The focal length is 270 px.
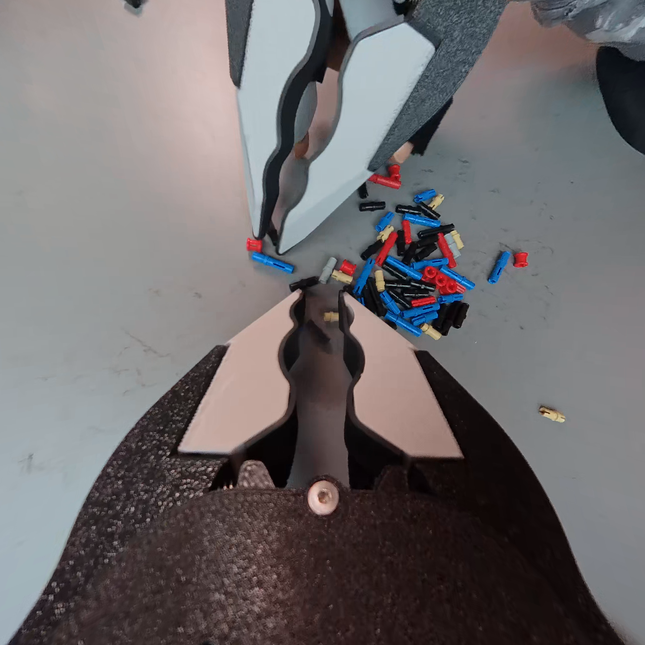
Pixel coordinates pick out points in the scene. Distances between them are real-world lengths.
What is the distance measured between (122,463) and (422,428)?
0.231 feet

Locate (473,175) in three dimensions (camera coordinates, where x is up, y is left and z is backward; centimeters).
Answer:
(10.4, -10.6, -19.1)

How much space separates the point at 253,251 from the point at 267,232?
13mm

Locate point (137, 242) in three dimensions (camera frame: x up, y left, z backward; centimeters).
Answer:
(4.4, 10.1, -14.8)

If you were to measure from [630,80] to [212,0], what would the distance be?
12.51 inches

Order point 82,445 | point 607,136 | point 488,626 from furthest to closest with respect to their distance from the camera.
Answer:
point 607,136 > point 82,445 > point 488,626

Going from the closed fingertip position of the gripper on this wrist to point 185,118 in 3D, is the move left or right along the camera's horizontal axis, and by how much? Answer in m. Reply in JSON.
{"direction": "left", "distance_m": 0.084}

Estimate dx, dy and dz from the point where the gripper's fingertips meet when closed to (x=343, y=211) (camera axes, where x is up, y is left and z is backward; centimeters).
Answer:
(5.5, -1.3, -1.8)

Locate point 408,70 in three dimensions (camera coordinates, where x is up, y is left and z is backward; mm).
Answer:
(87, -30, -93)

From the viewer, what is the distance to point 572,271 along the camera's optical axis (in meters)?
0.187

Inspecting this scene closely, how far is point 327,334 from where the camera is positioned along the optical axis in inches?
6.06

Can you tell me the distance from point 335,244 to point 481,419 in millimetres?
124

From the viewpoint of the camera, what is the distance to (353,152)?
0.365 feet

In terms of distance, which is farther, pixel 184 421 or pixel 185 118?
pixel 185 118

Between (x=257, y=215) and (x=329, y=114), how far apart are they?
0.104 m

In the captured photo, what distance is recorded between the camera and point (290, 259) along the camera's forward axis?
159mm

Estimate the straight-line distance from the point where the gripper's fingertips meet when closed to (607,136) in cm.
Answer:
27.3

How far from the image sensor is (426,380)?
8.3 centimetres

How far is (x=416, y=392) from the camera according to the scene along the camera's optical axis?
3.11 inches

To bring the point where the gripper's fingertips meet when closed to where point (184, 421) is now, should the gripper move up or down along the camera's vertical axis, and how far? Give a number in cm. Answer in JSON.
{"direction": "down", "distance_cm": 4.0}

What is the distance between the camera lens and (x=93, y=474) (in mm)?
124

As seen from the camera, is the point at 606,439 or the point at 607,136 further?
the point at 607,136

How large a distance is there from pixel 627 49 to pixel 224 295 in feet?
1.078

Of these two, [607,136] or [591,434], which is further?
[607,136]

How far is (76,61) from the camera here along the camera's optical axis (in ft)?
0.533

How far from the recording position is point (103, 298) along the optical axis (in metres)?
0.140

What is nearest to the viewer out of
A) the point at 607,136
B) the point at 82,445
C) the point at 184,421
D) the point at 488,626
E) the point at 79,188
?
the point at 488,626
